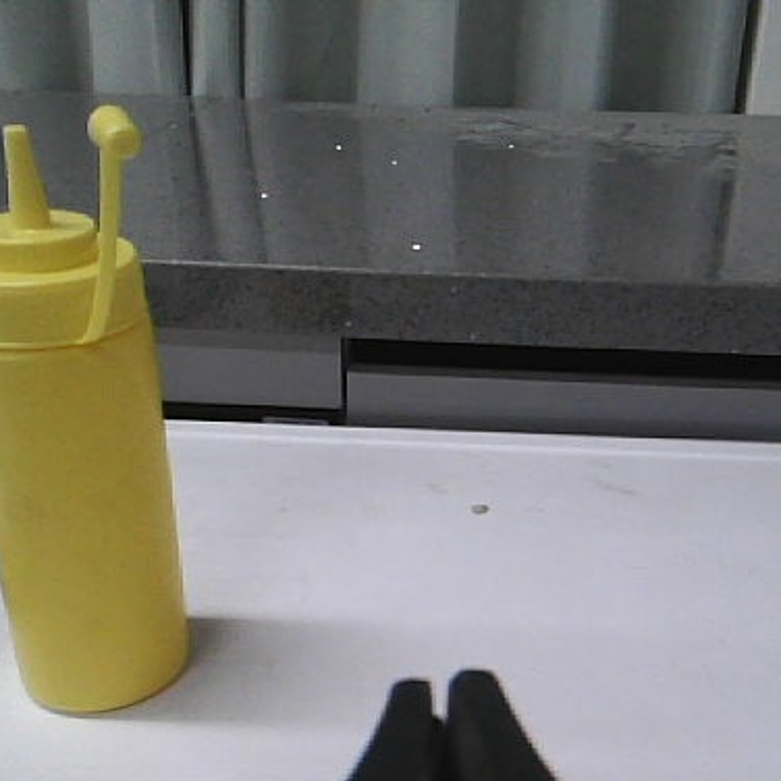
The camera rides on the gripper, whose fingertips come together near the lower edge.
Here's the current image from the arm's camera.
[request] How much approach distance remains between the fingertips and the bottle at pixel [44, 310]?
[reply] ~201 millimetres
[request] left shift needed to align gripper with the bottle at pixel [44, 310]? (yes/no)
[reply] yes
